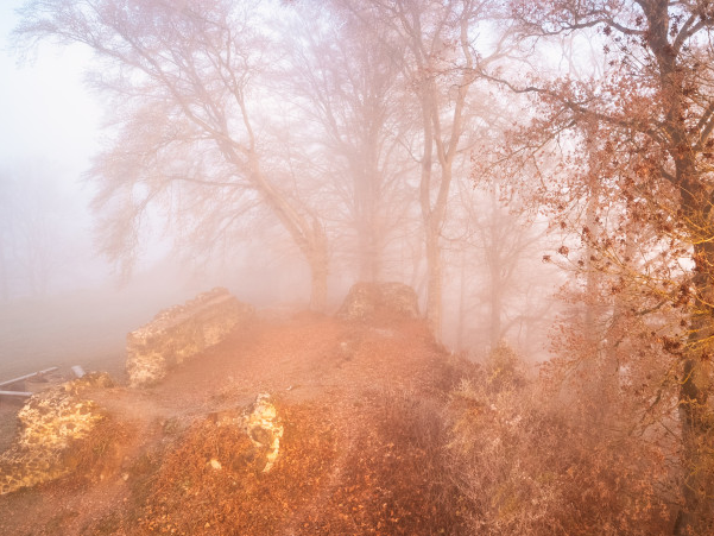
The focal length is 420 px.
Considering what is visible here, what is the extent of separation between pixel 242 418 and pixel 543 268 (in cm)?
1901

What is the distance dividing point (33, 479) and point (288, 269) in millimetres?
21160

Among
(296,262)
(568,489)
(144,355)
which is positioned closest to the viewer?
(568,489)

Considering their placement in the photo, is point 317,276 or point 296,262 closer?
point 317,276

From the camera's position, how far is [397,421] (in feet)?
27.6

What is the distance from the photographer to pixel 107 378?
11367 millimetres

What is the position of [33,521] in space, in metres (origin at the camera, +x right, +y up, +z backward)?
(-4.39, -3.47, -7.36)

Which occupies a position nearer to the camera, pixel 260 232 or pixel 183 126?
pixel 183 126

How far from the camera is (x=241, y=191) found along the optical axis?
16.4 meters

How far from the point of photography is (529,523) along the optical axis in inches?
228

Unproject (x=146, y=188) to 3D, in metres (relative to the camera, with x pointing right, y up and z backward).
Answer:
(-6.97, 2.91, -15.70)

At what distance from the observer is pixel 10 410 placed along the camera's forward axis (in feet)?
38.8

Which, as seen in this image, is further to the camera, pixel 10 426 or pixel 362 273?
pixel 362 273

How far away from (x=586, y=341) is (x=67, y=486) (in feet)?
27.4

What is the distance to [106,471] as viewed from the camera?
26.6 ft

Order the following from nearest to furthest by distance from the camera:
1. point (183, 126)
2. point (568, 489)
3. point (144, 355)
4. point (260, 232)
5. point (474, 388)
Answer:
point (568, 489) → point (474, 388) → point (144, 355) → point (183, 126) → point (260, 232)

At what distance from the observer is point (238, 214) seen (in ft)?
52.8

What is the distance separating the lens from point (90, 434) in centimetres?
858

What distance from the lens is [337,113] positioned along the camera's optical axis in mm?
18521

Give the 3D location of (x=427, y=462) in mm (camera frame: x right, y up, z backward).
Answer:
(1255, -3146, -7193)

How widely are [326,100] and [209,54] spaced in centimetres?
519

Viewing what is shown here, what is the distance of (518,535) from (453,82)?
11.5 metres

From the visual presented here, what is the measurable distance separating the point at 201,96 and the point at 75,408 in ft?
33.5
